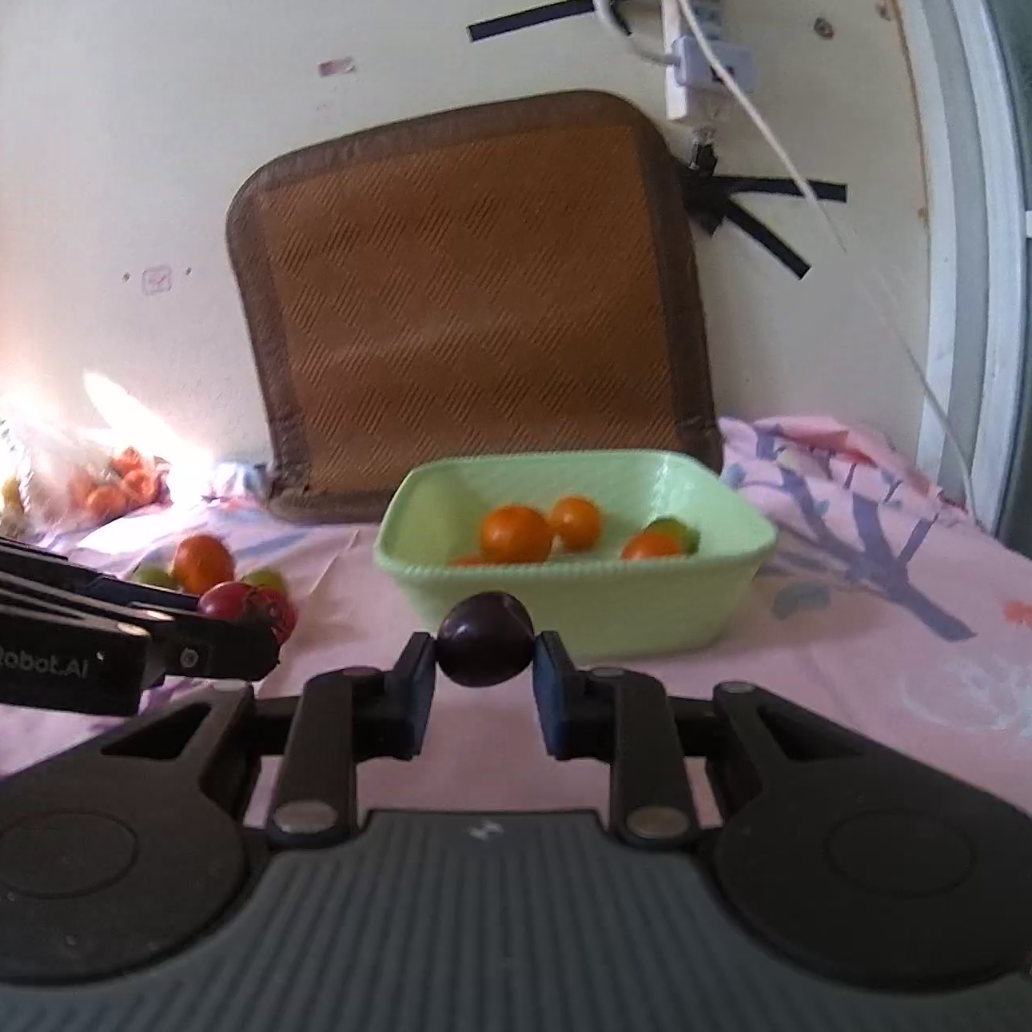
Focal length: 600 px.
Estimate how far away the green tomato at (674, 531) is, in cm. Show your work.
Physical span: about 2.8 cm
Opposite edges: (654, 520), (699, 546)
Span in the image = sqrt((699 - 654)^2 + (546 - 520)^2) = 52 px
Distance from the camera = focal length * physical span / span in the image = 600 * 2.8 / 52 = 32.3 cm
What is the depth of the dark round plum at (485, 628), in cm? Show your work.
Physical span: about 2.3 cm
Opposite edges: (485, 592), (485, 687)
Span in the image = 687 - 592 = 95 px
Distance from the camera = focal length * physical span / span in the image = 600 * 2.3 / 95 = 14.5 cm
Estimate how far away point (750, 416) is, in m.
0.50
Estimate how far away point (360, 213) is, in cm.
44.9
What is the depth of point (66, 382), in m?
0.53
